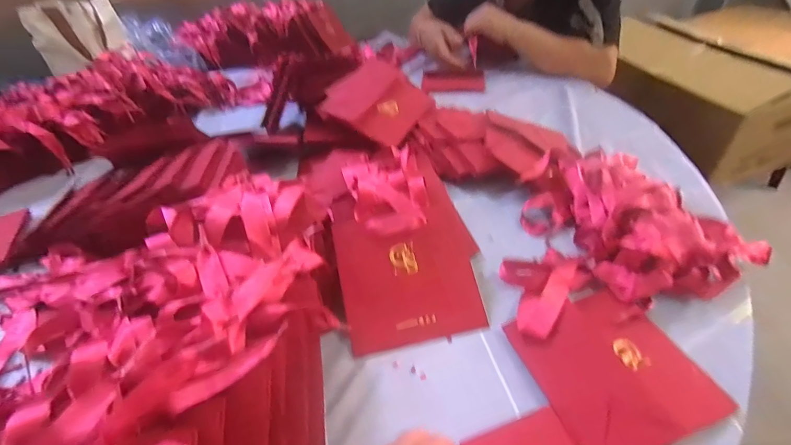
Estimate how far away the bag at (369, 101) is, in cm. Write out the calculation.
Opposite edges: (333, 83), (401, 142)
Real span ~ 14.9 cm
Apparent span = sqrt((401 - 333)**2 + (142 - 83)**2) = 90 px
Focal length ~ 390 px
Depth = focal length * real span / apparent span = 390 * 14.9 / 90 = 64.6 cm
